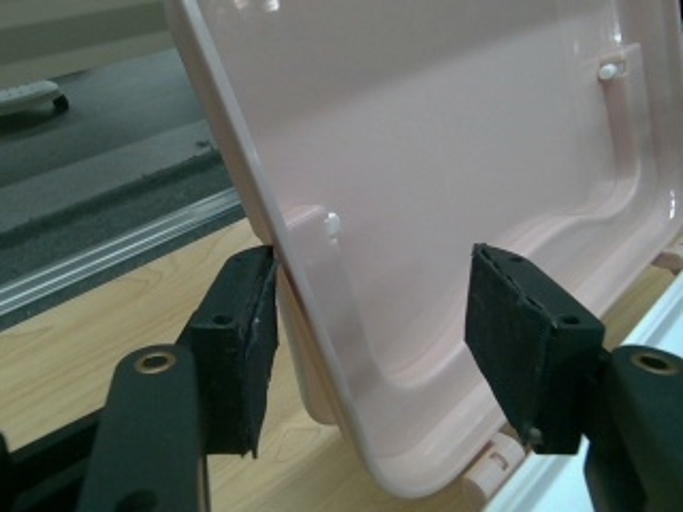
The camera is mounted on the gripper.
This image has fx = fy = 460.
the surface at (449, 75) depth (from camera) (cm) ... 18
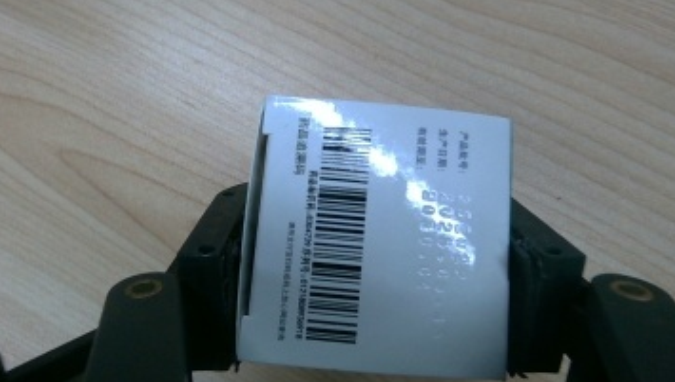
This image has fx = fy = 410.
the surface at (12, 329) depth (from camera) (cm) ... 12
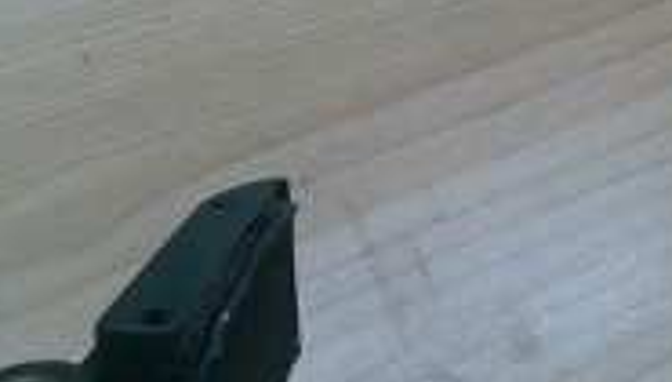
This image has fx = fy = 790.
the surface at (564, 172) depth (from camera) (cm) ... 16
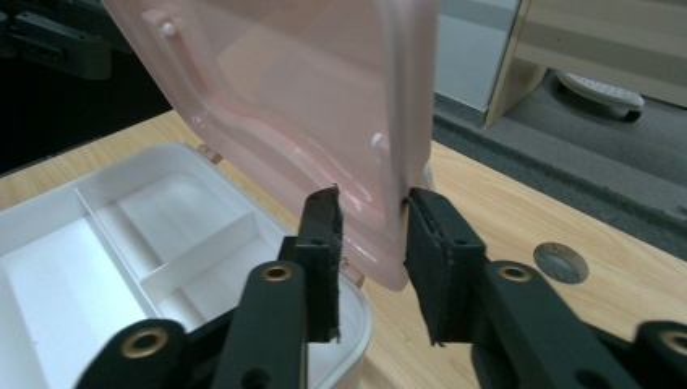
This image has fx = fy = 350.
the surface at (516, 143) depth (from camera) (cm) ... 149
